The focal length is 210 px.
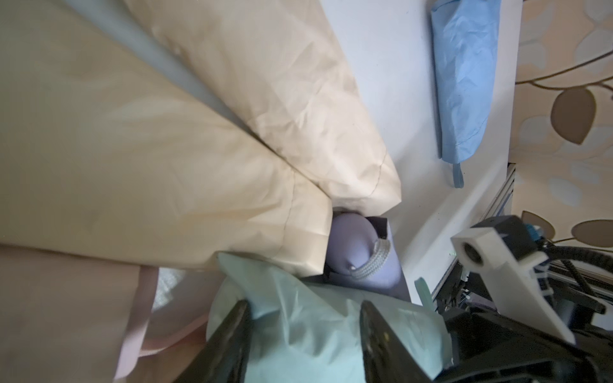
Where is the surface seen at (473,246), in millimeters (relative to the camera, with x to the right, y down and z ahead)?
(145, 45, 186)

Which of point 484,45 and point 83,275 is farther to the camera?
point 484,45

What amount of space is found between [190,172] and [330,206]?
0.265 feet

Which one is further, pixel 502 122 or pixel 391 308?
pixel 502 122

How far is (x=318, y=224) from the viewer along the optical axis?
0.404 feet

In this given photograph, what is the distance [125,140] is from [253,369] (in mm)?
92

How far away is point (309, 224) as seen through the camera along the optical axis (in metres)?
0.12

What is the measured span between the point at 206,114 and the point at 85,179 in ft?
0.14

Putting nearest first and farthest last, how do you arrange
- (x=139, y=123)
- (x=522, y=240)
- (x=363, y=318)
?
(x=139, y=123) → (x=363, y=318) → (x=522, y=240)

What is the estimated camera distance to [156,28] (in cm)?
7.8

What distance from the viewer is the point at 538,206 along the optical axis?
1.789 feet

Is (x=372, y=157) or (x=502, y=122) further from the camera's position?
(x=502, y=122)

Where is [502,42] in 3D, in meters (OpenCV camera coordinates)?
(0.305, -0.217, 0.333)

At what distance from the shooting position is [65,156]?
0.06 metres

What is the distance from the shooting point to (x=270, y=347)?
0.289 ft

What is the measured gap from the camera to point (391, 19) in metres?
0.18

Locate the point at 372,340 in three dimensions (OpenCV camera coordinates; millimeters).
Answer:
(24, 51, 78)

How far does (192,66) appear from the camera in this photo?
3.45 inches

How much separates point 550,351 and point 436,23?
10.28 inches

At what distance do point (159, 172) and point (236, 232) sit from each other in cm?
3.6

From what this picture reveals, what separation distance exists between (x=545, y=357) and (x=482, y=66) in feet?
0.76

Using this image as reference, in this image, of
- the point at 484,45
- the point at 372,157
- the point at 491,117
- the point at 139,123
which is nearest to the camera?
the point at 139,123

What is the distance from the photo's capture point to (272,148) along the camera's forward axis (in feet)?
0.37
